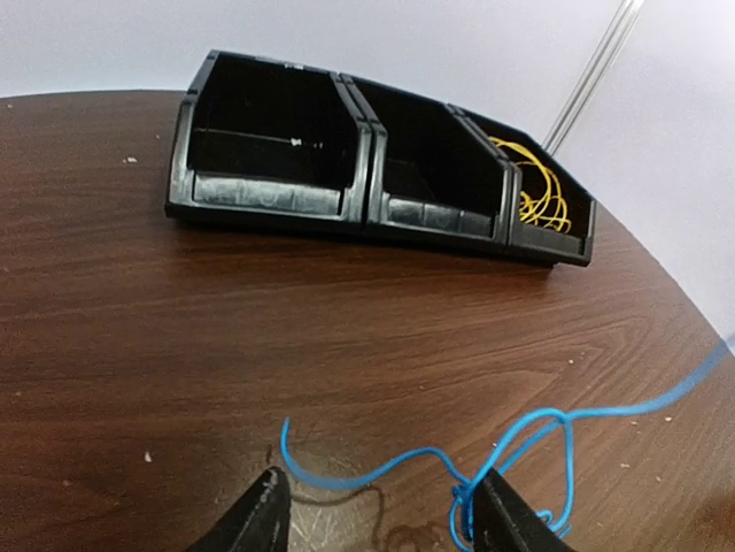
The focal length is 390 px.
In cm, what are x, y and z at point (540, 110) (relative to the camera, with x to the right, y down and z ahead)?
(33.0, -35.7, 68.2)

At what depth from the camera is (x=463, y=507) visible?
0.161 metres

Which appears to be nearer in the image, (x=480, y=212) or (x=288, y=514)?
(x=288, y=514)

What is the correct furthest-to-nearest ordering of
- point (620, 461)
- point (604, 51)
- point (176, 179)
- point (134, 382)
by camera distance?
point (604, 51) > point (620, 461) > point (176, 179) > point (134, 382)

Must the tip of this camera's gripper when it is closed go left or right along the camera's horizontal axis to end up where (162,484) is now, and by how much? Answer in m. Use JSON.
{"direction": "left", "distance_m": 0.087}

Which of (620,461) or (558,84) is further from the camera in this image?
(558,84)

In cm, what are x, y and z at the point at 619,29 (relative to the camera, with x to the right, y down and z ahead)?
(49.2, -52.4, 55.8)

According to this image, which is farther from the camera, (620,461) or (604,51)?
(604,51)

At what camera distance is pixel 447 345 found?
23.7 cm

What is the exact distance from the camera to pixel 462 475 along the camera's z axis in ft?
0.574

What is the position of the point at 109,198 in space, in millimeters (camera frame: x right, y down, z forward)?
(-187, -62, 222)

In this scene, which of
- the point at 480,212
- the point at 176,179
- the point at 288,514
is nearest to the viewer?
the point at 288,514

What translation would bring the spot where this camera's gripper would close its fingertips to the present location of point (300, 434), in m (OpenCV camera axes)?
(-0.036, 0.013, 0.071)

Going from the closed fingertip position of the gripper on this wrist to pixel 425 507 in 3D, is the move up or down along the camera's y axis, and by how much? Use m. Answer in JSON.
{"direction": "down", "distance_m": 0.048}

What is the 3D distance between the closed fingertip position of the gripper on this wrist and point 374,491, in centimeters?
7.3

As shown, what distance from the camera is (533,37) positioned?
541 millimetres

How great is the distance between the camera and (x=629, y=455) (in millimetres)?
219

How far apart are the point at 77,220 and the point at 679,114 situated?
865 mm

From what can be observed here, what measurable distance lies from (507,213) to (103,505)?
308 mm

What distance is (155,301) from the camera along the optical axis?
7.21 inches

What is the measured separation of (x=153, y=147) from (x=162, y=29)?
19.9cm

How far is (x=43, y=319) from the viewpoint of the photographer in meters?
0.147

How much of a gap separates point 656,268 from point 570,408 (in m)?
0.458

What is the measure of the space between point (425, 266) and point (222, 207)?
153 millimetres

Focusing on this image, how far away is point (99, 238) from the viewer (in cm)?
19.5

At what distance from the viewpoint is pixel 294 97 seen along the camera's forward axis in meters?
0.322

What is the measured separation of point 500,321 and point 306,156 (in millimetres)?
226
